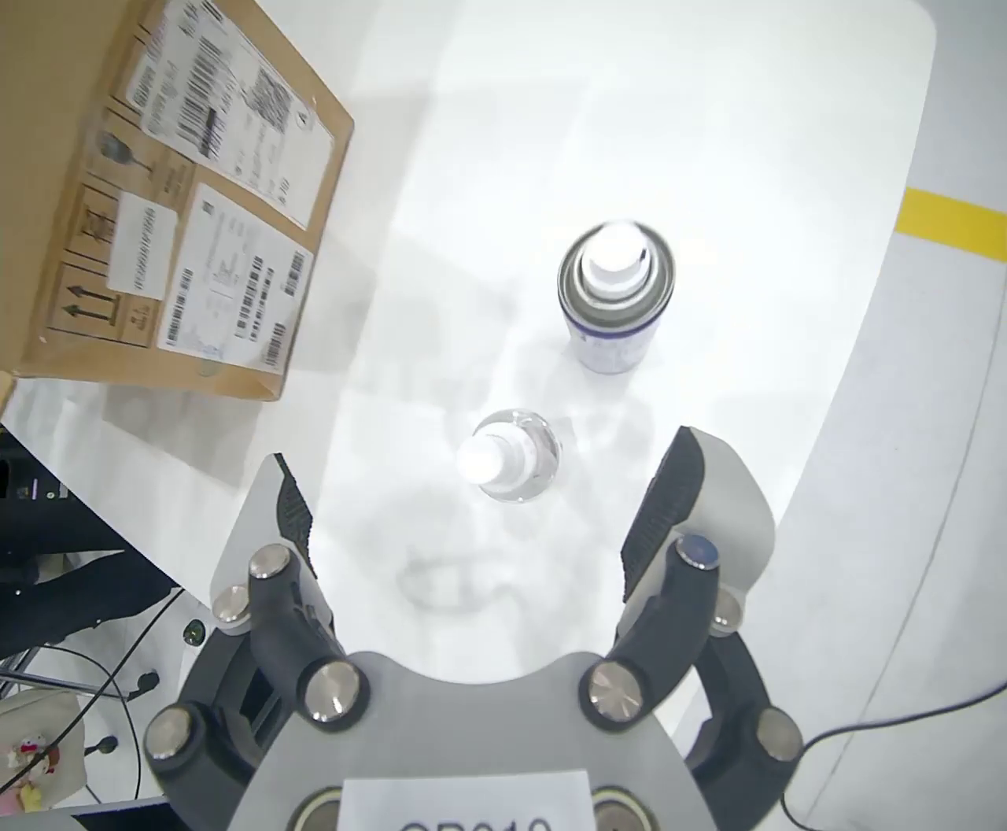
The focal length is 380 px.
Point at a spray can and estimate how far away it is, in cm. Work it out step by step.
Position in the image: (616, 306)
Edge pixels: (558, 272), (661, 317)
Apparent size = √((661 - 558)² + (317 - 272)²) = 112 px
Physical size ≈ 4.5 cm
Depth = focal length × physical size / apparent size = 380 × 4.5 / 112 = 15.3 cm
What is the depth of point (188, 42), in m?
0.177
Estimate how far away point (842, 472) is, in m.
0.623
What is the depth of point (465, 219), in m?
0.269
